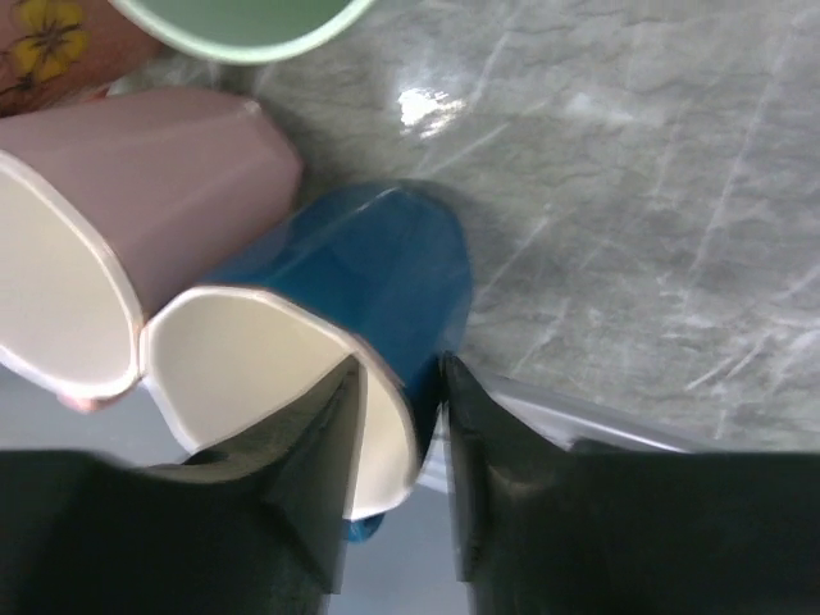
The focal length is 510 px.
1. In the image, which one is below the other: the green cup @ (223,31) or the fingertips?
The fingertips.
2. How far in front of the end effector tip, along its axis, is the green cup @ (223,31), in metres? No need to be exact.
0.02 m.
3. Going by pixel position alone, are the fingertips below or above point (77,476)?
Above.
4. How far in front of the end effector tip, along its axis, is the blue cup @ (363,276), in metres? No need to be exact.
0.01 m.
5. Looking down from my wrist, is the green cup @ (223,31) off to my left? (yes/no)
Yes
